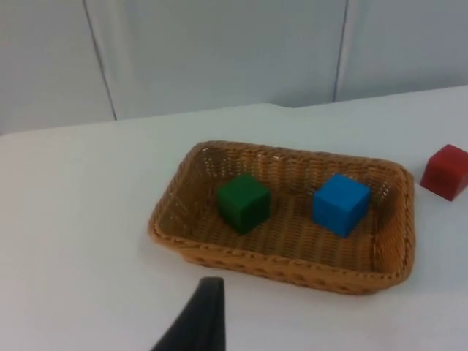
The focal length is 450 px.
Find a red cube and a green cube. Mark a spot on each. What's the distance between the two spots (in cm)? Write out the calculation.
Red cube: at (447, 170), depth ≈ 58.9 cm
Green cube: at (243, 203), depth ≈ 53.6 cm
Offset in the image plane ≈ 27.0 cm
Depth offset = 58.9 - 53.6 = 5.3 cm
Distance = √(offset in the image plane² + depth offset²) = √(27.0² + 5.3²) = 27.5 cm
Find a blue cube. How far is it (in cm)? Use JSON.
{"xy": [340, 203], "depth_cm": 52.8}
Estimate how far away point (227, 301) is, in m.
0.508
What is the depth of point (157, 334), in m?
0.483
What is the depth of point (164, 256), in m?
0.560
